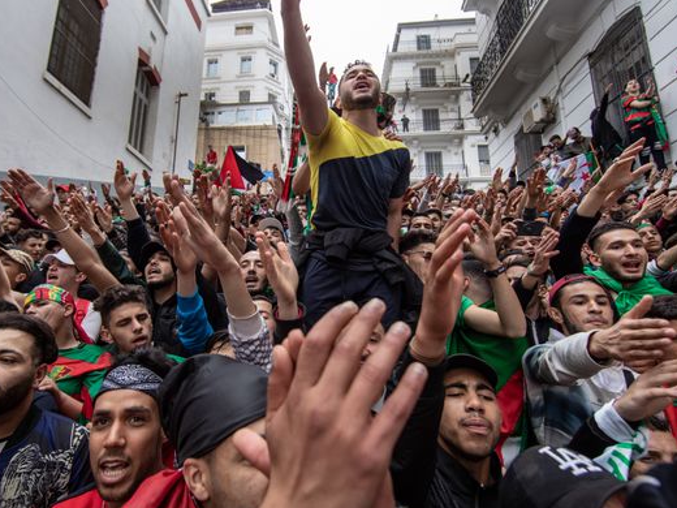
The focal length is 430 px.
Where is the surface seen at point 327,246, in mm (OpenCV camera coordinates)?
(-75, -44, 2531)

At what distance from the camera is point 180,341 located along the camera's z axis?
293 centimetres

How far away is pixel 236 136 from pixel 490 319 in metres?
27.5

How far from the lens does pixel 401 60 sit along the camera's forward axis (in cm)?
3268

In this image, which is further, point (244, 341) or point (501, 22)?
point (501, 22)

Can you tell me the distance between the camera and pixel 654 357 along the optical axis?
6.15 feet

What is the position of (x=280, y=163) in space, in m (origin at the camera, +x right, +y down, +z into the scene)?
(-4.21, -6.44, 30.24)

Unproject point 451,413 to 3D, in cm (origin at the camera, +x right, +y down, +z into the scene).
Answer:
(51, 73, 207)

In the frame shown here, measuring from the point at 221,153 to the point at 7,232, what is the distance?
22.3 m

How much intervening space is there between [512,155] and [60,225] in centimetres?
1472

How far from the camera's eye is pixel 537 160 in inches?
442

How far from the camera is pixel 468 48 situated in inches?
1228

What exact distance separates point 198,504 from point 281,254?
131 cm

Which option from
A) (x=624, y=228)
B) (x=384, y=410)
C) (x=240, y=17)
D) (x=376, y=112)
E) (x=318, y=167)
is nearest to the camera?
(x=384, y=410)

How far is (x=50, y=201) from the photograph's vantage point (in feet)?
9.96

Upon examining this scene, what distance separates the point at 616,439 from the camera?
1943 mm

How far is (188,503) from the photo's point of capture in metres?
1.49

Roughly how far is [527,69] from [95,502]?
1471 centimetres

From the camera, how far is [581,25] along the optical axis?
36.1 feet

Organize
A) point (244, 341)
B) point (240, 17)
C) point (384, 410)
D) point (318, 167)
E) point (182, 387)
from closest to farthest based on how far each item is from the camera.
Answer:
point (384, 410)
point (182, 387)
point (244, 341)
point (318, 167)
point (240, 17)

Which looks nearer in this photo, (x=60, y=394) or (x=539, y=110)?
(x=60, y=394)

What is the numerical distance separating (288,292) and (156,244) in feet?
6.92

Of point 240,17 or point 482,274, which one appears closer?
point 482,274
